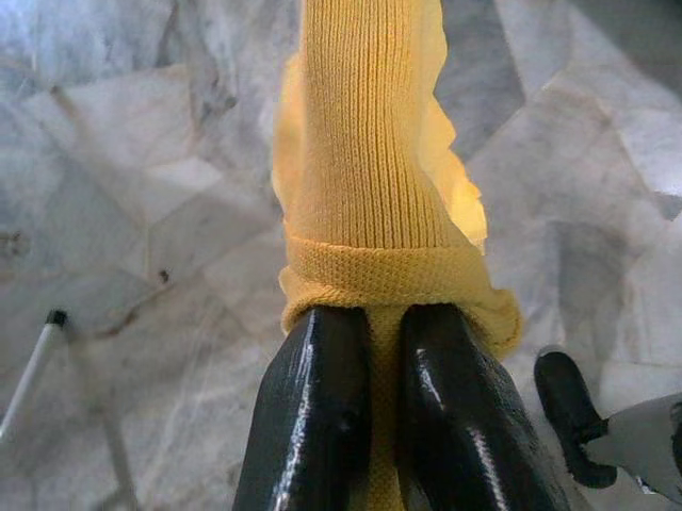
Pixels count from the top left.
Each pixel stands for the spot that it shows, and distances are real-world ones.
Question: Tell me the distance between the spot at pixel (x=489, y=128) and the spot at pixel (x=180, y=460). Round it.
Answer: 76 centimetres

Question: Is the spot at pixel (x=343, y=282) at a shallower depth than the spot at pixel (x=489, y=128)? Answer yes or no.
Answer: yes

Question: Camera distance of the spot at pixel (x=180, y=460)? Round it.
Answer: 67 centimetres

